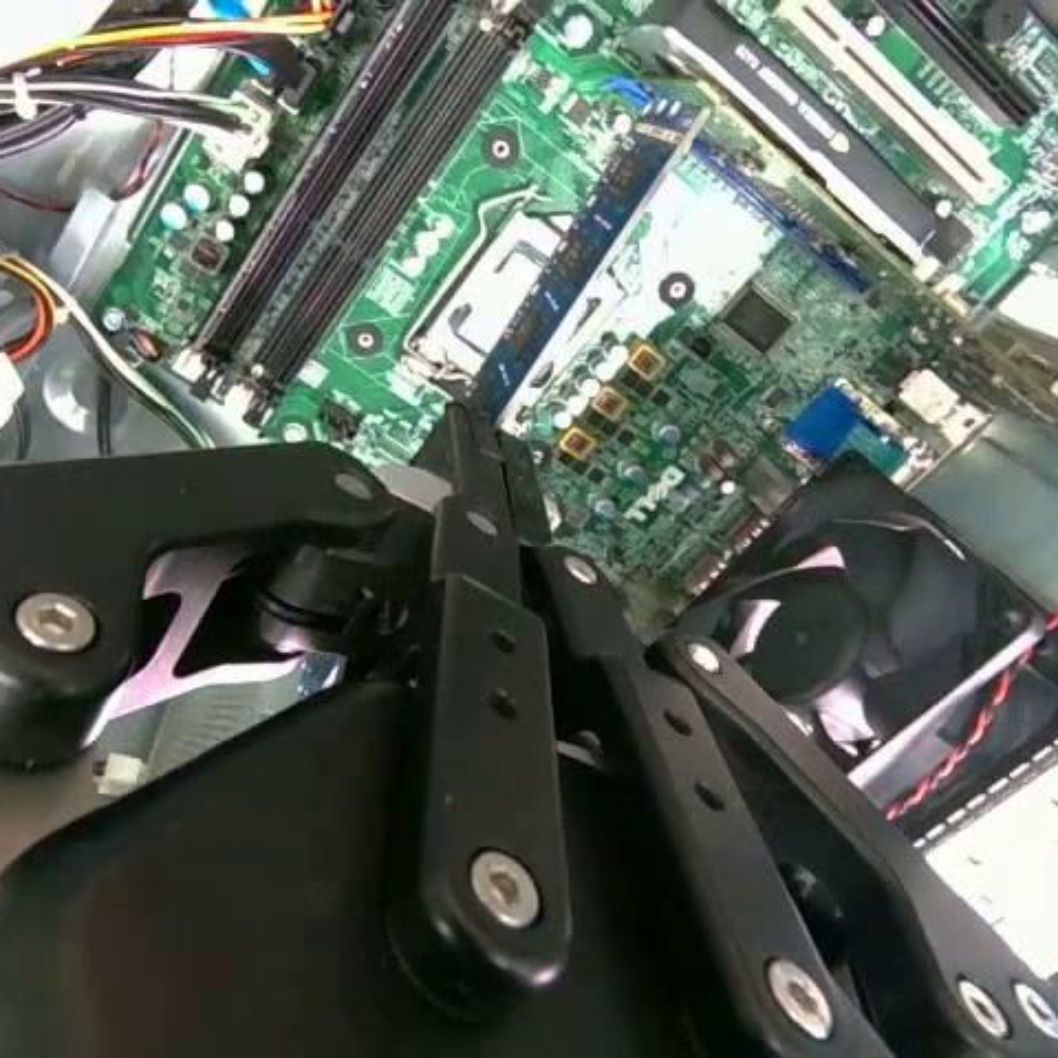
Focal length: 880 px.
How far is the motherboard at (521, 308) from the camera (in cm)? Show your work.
Real size ≈ 26.0 cm
Endpoints: (113, 308), (986, 308)
Apparent size = 986 - 113 = 873 px
Distance from the camera = focal length * real size / apparent size = 880 * 26.0 / 873 = 26.2 cm
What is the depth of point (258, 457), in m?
0.114
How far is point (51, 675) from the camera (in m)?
0.070
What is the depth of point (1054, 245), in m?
0.283
